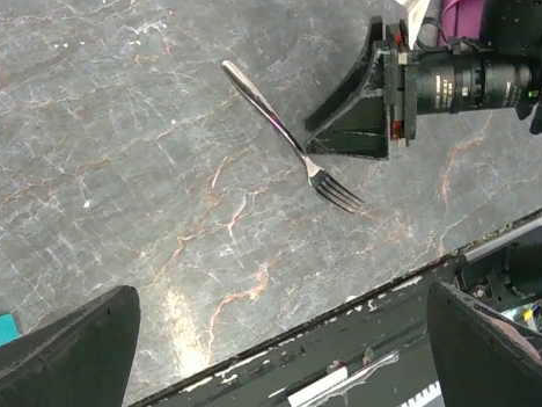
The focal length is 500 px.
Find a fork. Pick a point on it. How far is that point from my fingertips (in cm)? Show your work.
Where the fingertips would meet: at (280, 295), depth ≈ 14.9 cm
Fork: at (324, 184), depth ≈ 51.2 cm
Forward = object depth - fingertip depth = 51.2 - 14.9 = 36.3 cm
Right of the fingertips ≈ 4.1 cm
Down from the fingertips ≈ -6.7 cm
Total distance = √(forward² + right² + down²) = √(36.3² + 4.1² + (-6.7)²) = 37.1 cm
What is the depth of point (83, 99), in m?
0.405
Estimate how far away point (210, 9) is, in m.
0.475
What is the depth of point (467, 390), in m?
0.116
